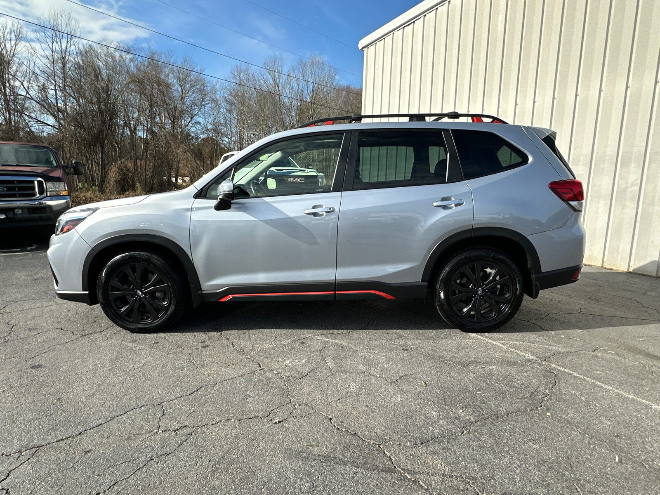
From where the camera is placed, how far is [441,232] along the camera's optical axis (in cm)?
358

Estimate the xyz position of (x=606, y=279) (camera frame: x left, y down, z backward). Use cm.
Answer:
(-395, 46, -592)

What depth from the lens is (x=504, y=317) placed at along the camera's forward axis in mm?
3766

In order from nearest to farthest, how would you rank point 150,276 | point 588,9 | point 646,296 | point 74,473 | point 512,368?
1. point 74,473
2. point 512,368
3. point 150,276
4. point 646,296
5. point 588,9

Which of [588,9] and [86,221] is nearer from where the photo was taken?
[86,221]

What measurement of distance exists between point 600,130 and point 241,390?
22.0ft

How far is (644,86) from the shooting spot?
5949mm

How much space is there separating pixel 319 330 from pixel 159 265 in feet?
5.06

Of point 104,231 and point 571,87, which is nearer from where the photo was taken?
point 104,231

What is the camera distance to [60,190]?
27.8 feet

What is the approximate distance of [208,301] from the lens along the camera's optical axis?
3.84m

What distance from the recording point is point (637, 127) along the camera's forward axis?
19.9ft

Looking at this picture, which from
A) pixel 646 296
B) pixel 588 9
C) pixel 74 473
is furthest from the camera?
pixel 588 9

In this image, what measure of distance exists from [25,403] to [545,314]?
4573 mm

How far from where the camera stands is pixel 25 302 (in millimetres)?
4703

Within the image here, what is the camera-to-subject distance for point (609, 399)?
2.71 m

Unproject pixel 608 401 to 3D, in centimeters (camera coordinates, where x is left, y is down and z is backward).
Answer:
(-180, 100, -269)

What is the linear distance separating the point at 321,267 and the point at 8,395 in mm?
2363

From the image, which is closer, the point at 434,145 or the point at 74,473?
the point at 74,473

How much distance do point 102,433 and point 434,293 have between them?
2748mm

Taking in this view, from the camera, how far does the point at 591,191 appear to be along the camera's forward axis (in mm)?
6719

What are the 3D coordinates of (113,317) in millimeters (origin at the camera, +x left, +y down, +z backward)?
(1932, 624, -3707)

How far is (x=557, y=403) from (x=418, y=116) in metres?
2.69
